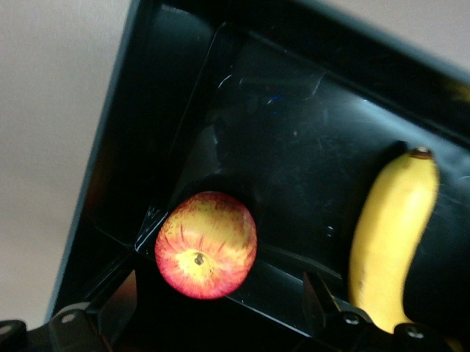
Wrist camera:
Should someone behind the camera, looking the same way, grab the banana with their right or left hand if they want to reach across their body? left
Is the banana closer to the image's left edge than to its right edge? no
